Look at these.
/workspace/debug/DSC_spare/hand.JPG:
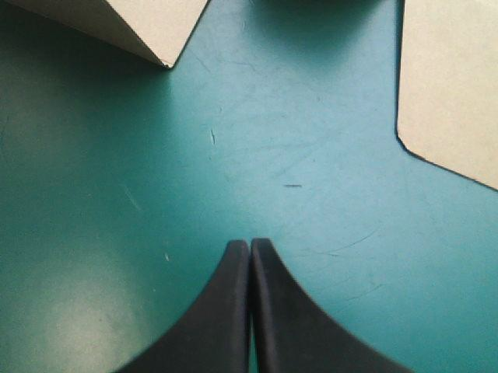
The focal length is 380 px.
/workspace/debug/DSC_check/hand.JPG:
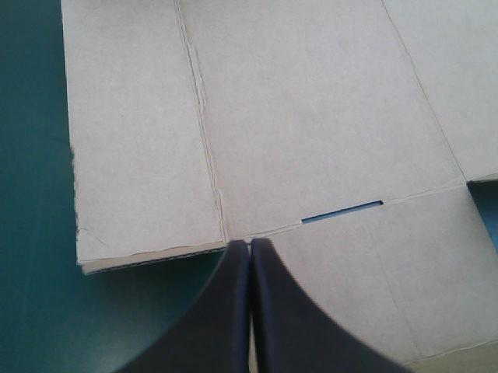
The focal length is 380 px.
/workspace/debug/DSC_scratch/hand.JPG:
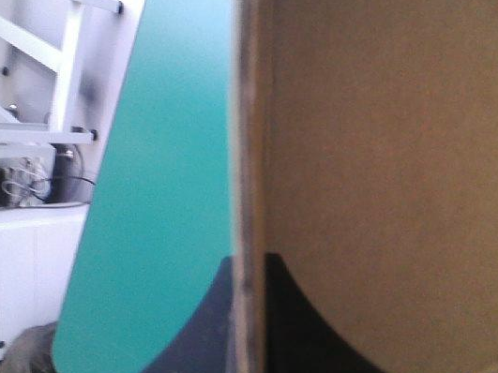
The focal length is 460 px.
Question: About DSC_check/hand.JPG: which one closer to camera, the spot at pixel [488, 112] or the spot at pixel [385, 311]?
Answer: the spot at pixel [385, 311]

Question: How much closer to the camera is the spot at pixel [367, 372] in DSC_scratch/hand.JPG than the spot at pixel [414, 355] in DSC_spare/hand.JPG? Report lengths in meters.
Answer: 0.114 metres

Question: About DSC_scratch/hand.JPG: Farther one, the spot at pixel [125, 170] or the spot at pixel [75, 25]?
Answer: the spot at pixel [75, 25]

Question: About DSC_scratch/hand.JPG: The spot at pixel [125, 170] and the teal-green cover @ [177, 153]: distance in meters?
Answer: 0.097 metres

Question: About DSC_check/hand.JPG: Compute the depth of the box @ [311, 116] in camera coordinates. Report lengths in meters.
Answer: 0.302 metres

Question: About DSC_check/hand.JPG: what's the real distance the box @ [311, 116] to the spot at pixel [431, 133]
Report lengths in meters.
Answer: 0.089 metres

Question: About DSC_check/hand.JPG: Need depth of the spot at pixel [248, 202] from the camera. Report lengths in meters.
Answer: 0.283 metres

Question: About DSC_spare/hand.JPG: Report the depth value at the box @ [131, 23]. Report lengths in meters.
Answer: 0.166 metres

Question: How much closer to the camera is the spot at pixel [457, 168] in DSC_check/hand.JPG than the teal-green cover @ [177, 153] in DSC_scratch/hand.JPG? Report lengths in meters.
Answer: 0.226 metres

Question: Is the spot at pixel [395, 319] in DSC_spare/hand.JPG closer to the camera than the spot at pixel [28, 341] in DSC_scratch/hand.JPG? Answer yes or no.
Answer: yes

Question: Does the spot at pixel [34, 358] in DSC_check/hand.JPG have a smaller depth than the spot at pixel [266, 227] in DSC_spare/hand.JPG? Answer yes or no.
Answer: no

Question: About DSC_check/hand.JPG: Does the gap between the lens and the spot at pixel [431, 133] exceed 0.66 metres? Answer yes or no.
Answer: no

